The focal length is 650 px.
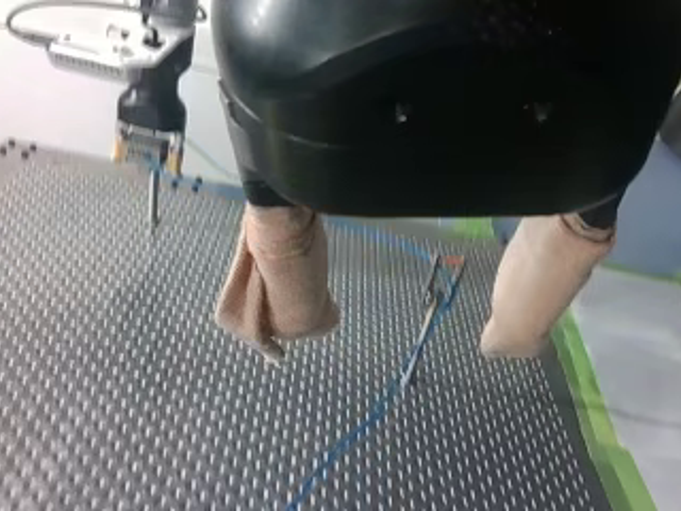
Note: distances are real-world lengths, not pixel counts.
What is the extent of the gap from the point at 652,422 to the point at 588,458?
0.430ft

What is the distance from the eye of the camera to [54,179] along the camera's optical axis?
3.049 ft

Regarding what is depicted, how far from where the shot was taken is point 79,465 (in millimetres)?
539

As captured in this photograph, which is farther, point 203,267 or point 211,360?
point 203,267

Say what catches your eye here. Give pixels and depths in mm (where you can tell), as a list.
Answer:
- cable (330, 460)
- clip-topped post (439, 288): 889 mm

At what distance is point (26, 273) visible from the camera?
0.740 meters

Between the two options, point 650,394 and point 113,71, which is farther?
point 650,394

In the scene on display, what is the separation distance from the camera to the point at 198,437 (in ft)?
1.919

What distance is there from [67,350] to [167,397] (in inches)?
4.52

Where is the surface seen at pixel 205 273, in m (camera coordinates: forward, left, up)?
(0.808, 0.166, -0.023)

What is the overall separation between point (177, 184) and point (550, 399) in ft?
2.017

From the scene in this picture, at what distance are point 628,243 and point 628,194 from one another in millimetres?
169

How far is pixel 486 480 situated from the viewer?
1.983 ft

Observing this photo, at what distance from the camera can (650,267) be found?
3.617ft

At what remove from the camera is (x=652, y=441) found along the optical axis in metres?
0.702

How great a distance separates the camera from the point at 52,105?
1396 millimetres

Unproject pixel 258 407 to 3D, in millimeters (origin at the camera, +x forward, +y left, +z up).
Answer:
(632, 80, -149)

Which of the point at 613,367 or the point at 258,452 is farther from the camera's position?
the point at 613,367
